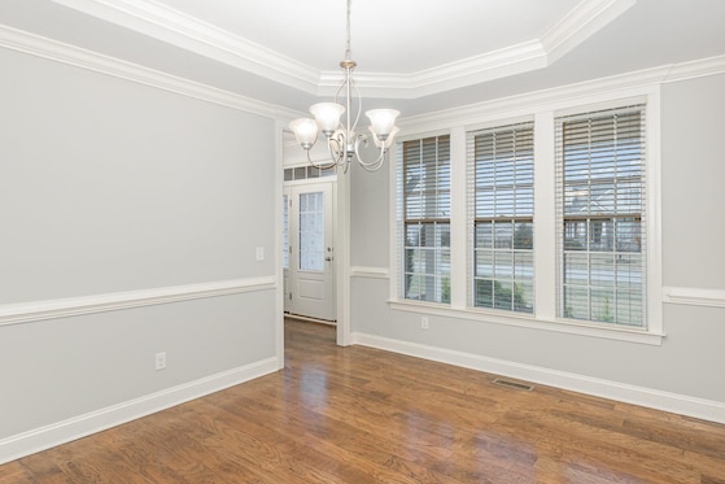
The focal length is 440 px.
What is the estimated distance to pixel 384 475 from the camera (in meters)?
2.44

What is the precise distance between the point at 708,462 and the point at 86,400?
152 inches

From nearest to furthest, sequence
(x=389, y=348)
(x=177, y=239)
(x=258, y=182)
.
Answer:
(x=177, y=239)
(x=258, y=182)
(x=389, y=348)

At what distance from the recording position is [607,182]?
3.49 meters

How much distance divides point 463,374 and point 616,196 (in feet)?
6.62

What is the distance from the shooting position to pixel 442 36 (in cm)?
311

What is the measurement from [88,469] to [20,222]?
4.92ft

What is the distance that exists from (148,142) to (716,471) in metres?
4.20

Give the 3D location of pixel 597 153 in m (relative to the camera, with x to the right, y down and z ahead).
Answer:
(1.92, -0.72, 3.55)

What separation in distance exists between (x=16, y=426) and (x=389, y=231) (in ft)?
11.2

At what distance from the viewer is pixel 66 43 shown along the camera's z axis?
281cm

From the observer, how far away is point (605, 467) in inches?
97.2

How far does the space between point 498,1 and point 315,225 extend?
14.3 ft

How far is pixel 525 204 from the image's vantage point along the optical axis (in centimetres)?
395

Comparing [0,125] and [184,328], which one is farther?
[184,328]

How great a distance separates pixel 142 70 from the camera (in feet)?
10.6

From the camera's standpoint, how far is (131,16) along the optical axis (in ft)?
8.57

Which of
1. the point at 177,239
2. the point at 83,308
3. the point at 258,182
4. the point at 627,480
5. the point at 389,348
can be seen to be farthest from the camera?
the point at 389,348

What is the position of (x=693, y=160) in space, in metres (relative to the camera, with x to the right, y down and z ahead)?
(2.36, -0.58, 3.09)

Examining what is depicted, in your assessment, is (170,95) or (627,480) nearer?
(627,480)

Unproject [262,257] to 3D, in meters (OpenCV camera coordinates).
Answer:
(-0.94, 0.15, 4.20)

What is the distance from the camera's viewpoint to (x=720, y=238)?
9.84 ft

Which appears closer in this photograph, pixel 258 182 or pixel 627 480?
pixel 627 480
